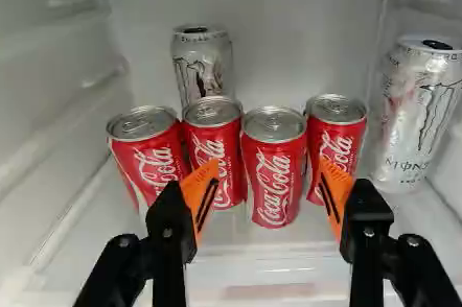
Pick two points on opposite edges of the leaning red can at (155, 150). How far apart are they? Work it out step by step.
Real size ≈ 5.2 cm
Endpoints: (118, 167), (181, 140)
Size in pixels = √((181 − 118)² + (167 − 140)²) = 69 px
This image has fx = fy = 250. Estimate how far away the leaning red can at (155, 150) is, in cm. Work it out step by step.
Depth = focal length × real size ÷ size in pixels = 250 × 5.2 ÷ 69 = 18.8 cm
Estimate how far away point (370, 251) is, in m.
0.112
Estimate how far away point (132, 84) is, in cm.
37.1
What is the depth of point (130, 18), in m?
0.330
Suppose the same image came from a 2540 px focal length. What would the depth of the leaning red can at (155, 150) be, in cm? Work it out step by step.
Depth = focal length × real size ÷ size in pixels = 2540 × 5.2 ÷ 69 = 191.4 cm
